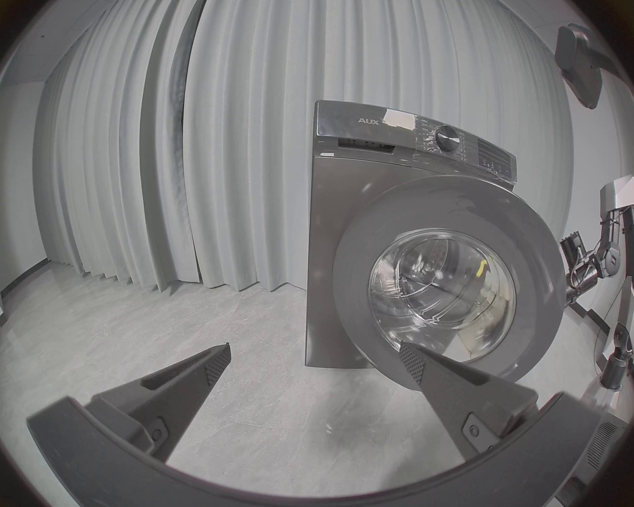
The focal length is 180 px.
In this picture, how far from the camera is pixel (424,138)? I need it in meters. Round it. Around 0.31 meters.
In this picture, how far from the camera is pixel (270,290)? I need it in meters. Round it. Around 1.05 meters.
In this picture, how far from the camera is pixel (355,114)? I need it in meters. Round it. Around 0.31 meters.
